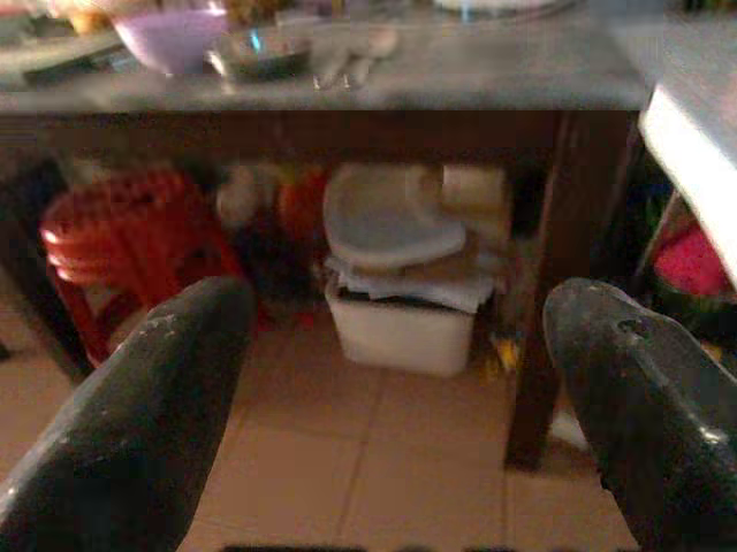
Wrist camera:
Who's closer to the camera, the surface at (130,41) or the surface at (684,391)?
surface at (684,391)
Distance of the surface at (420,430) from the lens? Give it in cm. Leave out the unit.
91.5
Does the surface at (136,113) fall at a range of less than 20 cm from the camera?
no
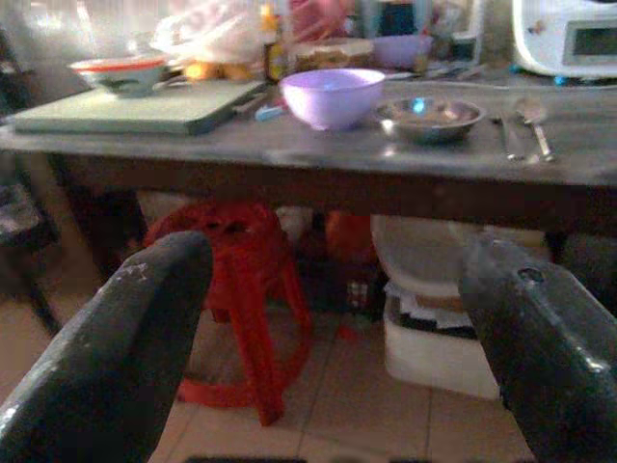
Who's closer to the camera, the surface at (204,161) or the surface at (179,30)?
surface at (204,161)
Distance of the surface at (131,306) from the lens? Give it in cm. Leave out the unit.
6.5
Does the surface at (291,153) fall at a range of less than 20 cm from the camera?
no
